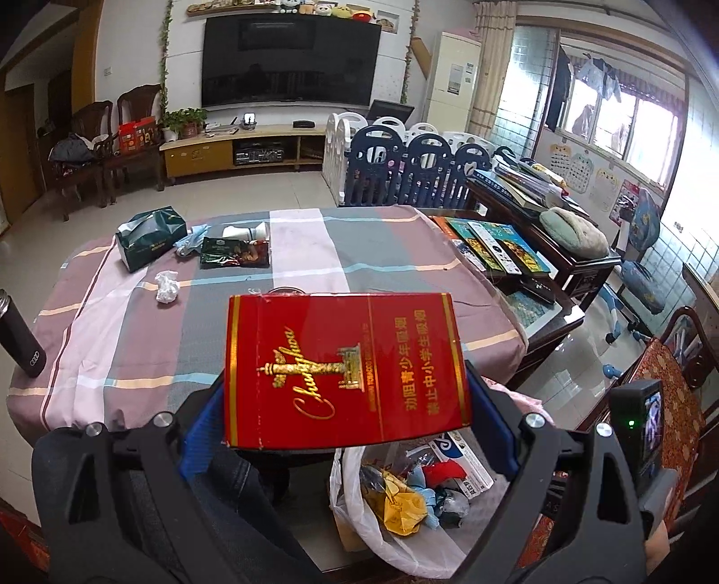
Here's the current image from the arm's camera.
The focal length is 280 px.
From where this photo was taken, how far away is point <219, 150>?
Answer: Around 1.947 m.
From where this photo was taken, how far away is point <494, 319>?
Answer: Around 0.466 m.
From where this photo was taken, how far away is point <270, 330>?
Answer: Around 0.098 m.
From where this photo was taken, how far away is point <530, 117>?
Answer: Around 1.944 m.
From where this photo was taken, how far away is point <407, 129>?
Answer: Around 2.646 m.
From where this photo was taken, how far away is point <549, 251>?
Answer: Around 0.628 m.
